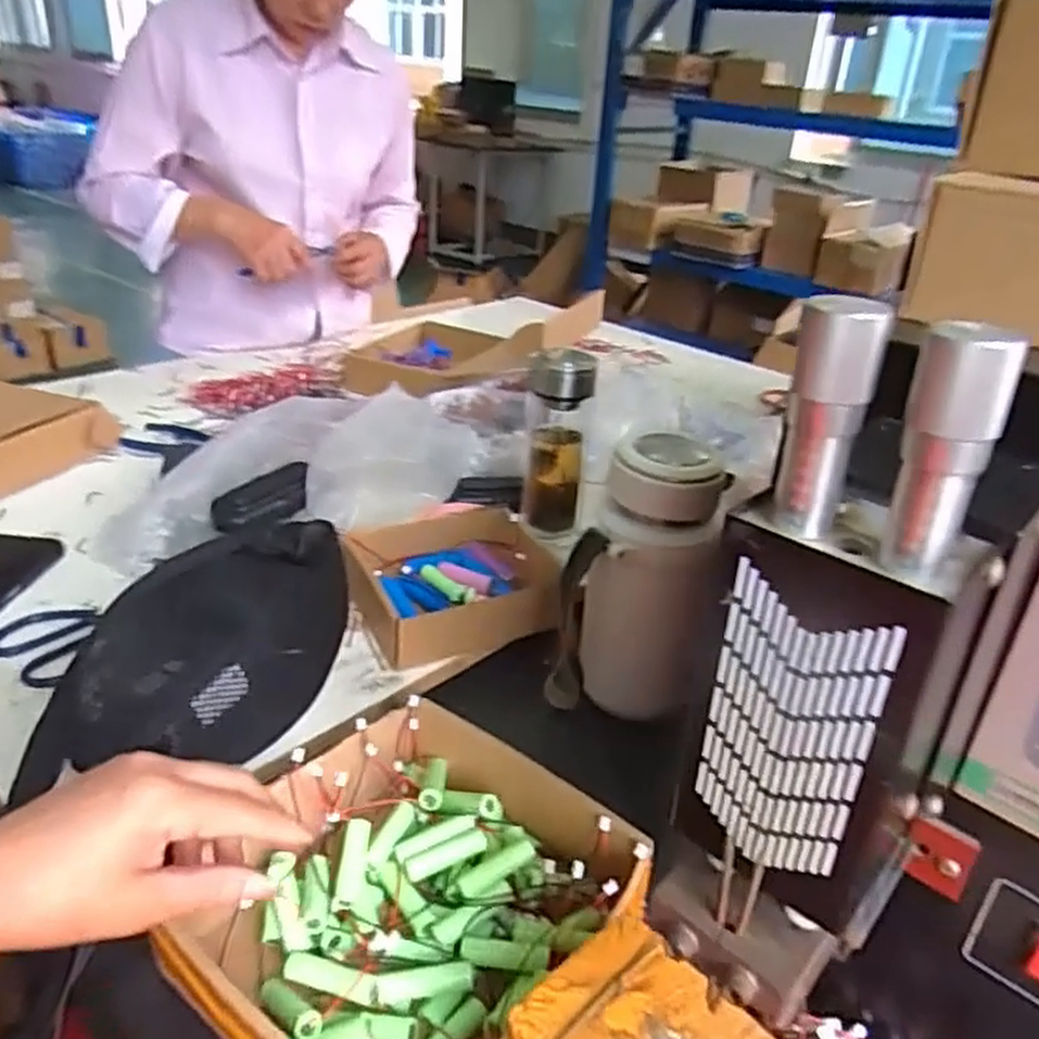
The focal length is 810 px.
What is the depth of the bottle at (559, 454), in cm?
78.7
